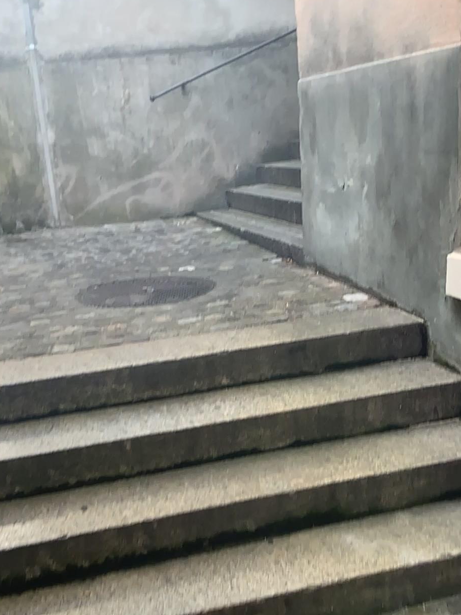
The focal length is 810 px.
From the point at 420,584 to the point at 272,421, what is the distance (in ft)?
2.45

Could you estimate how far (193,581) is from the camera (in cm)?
233

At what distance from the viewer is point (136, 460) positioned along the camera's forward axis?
272cm

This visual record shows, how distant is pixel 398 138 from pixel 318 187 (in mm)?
867

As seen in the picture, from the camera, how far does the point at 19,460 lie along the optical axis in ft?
8.70

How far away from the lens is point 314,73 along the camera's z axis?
13.3ft

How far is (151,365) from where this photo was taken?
2.97 m

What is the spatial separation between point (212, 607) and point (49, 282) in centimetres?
249

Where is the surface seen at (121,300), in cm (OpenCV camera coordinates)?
(-50, -3, 374)

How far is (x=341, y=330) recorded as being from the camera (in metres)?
3.21

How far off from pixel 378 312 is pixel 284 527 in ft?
3.79

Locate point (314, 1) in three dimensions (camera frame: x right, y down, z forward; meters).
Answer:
(0.40, -1.46, 3.98)

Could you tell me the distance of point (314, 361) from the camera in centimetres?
314

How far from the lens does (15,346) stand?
10.3 feet

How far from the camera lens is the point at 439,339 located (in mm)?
3212

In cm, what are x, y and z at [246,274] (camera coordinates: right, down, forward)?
(8, -16, 409)

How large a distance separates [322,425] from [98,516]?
0.88 metres
